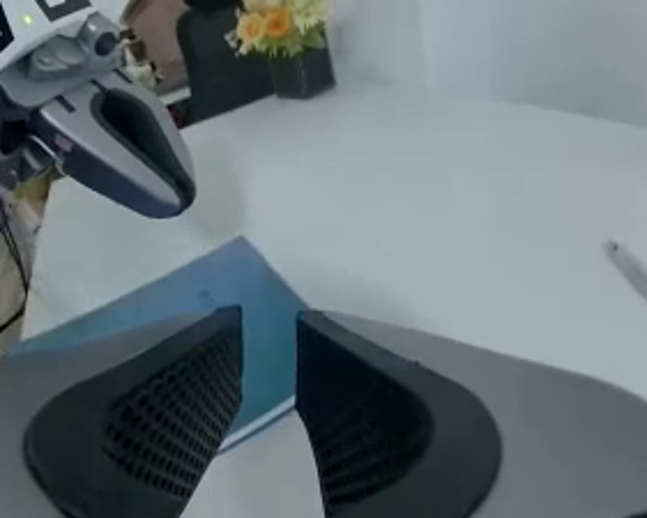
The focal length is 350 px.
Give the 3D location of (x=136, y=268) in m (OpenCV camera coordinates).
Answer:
(-0.166, 0.016, 0.294)

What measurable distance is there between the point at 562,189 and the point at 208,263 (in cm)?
30.6

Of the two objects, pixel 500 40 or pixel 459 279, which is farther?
pixel 500 40

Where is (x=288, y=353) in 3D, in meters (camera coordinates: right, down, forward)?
(-0.019, 0.054, 0.205)

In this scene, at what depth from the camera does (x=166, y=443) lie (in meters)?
0.084

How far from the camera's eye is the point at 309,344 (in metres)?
0.111

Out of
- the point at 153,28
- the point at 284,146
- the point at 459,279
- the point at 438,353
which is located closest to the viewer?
the point at 438,353

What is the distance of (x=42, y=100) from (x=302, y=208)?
0.235 m

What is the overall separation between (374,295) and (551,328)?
109mm

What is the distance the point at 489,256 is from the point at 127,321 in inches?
10.24

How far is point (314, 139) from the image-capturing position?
446 mm

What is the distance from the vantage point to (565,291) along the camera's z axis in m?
0.209

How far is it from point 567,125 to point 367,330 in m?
0.397

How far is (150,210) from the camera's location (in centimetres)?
19.6

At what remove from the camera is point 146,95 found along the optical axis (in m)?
0.206

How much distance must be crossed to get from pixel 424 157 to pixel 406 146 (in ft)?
0.118

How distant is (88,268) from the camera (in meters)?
0.301

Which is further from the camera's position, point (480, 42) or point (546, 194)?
point (480, 42)

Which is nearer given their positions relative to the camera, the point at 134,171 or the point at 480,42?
the point at 134,171

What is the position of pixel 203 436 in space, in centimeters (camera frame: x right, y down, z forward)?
(-3.3, 5.4, 10.2)

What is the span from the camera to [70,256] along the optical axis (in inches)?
12.56

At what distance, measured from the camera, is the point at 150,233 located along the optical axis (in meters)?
0.335

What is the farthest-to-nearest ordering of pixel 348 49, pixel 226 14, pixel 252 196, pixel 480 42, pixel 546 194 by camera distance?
pixel 226 14 → pixel 348 49 → pixel 480 42 → pixel 252 196 → pixel 546 194
